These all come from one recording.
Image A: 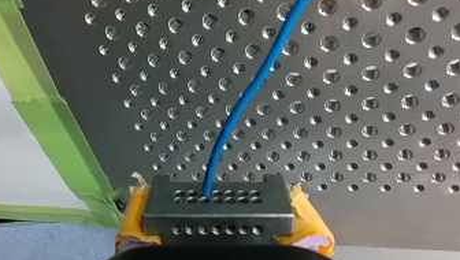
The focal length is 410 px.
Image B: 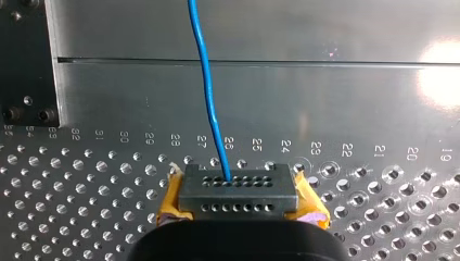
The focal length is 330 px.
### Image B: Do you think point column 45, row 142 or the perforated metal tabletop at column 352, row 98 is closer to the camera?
Looking at point column 45, row 142 and the perforated metal tabletop at column 352, row 98, what sits nearer the lens is the perforated metal tabletop at column 352, row 98.

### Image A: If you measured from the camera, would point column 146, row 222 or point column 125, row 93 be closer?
For point column 146, row 222 versus point column 125, row 93, closer to the camera is point column 146, row 222.

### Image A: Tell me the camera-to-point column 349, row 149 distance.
In camera coordinates, point column 349, row 149 has a depth of 10.5 in.

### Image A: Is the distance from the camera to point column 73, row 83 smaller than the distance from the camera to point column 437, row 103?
Nope

